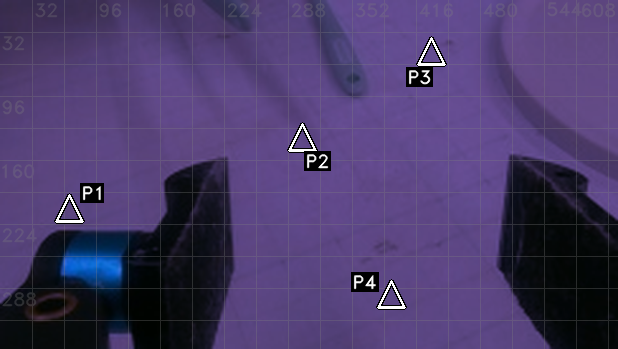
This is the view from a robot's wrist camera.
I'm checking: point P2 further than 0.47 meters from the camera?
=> No
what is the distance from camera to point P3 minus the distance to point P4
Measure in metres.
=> 0.103 meters
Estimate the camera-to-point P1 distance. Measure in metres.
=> 0.255 meters
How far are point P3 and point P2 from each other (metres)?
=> 0.095 meters
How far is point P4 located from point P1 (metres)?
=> 0.154 meters
